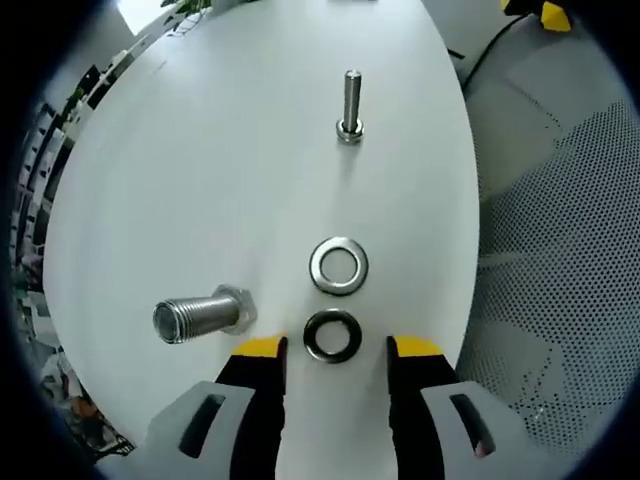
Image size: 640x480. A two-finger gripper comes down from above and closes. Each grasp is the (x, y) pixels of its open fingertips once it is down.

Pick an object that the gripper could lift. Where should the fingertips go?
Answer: [[327, 104], [374, 108]]

